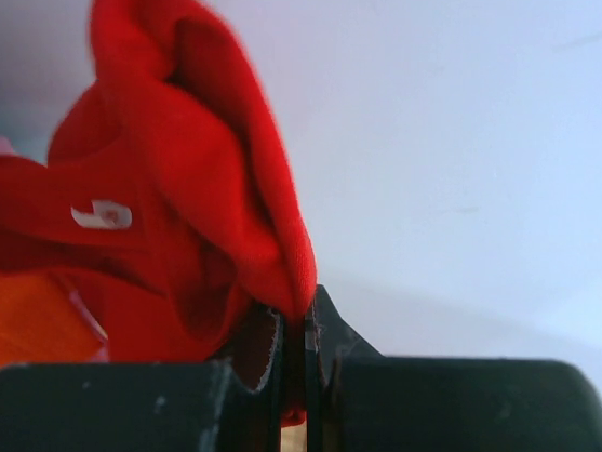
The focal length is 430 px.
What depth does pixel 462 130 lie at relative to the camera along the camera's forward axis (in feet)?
0.907

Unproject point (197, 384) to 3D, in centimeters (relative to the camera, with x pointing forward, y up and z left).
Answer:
(3.3, -1.2, 0.8)

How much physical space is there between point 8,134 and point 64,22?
0.510 feet

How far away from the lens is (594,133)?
0.882ft

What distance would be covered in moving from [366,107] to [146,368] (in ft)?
0.853

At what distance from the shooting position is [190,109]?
0.120m

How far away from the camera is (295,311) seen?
11.0 centimetres

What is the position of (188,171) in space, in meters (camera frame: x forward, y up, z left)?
(0.118, 0.015, 0.031)

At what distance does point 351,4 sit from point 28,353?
0.289 meters

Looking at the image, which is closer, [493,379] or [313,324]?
[493,379]

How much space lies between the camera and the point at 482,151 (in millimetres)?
290

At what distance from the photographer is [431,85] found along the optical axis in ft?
0.827

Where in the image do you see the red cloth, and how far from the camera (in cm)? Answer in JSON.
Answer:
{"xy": [177, 191], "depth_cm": 12.0}

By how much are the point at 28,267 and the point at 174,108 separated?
0.117 m

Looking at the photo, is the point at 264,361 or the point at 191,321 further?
the point at 191,321

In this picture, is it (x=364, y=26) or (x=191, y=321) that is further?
(x=364, y=26)

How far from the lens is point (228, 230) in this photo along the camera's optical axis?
0.117 metres

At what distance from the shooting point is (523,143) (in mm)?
284
